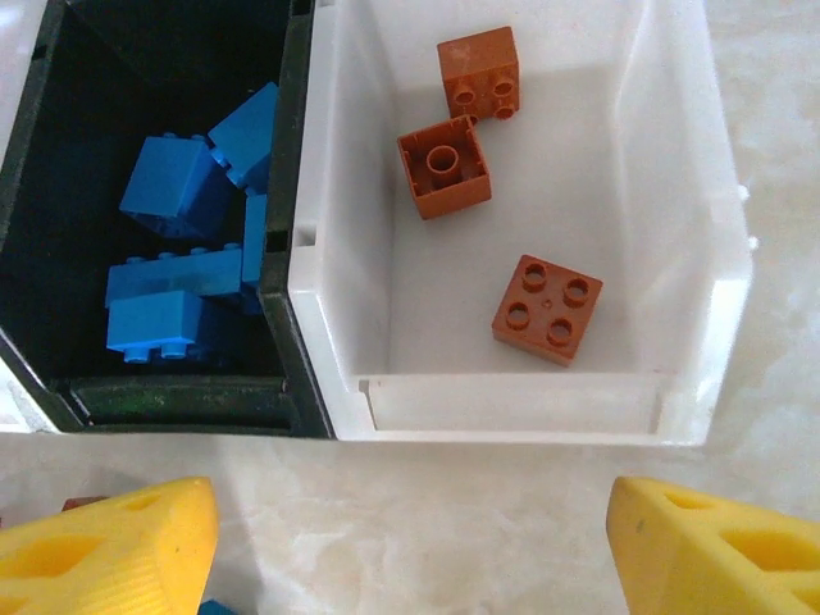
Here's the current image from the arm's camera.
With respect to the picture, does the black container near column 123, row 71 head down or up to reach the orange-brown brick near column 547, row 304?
down
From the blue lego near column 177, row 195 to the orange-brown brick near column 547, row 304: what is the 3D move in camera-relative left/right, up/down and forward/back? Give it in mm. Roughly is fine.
151 to the right / 48 down / 34 back
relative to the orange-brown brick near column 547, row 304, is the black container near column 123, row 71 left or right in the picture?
left
